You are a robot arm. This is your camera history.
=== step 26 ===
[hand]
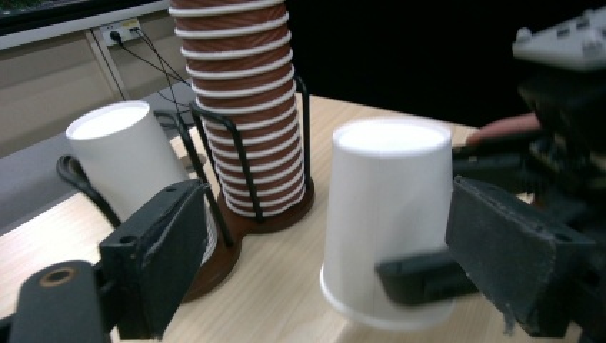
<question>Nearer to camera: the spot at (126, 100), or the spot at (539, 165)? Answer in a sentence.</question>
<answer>The spot at (539, 165) is in front.</answer>
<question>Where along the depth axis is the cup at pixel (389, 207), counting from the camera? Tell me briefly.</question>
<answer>Maybe 5.4 inches.</answer>
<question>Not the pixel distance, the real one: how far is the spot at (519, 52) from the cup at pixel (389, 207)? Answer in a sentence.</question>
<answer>My estimate is 4.0 inches.</answer>
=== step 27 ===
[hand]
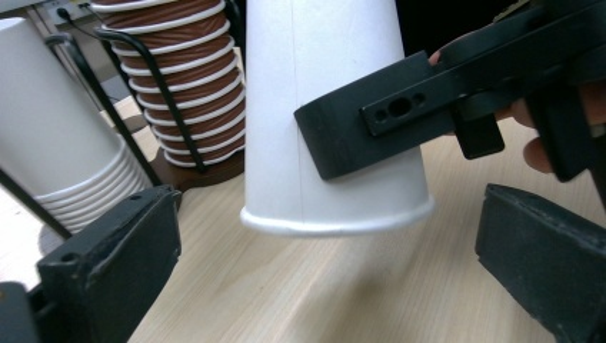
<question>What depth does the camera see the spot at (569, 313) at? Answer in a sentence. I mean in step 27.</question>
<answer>That's 2.4 inches.</answer>
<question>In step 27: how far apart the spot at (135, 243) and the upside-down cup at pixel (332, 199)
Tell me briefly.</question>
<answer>2.1 inches or so.</answer>
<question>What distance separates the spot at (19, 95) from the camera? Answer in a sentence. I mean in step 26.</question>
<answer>I'd estimate 45.7 inches.</answer>
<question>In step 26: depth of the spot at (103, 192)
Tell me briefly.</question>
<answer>Around 8.2 inches.</answer>
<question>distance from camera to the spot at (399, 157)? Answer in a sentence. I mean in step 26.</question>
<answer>I'd say 5.1 inches.</answer>
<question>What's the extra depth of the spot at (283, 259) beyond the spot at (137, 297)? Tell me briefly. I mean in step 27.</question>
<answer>Roughly 5.2 inches.</answer>
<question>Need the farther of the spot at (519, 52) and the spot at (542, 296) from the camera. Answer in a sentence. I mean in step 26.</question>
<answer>The spot at (519, 52) sits farther back.</answer>
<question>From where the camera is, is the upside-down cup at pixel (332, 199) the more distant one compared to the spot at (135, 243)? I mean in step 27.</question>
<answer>yes</answer>
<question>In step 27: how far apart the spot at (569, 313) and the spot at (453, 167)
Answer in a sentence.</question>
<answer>I'd say 7.7 inches.</answer>
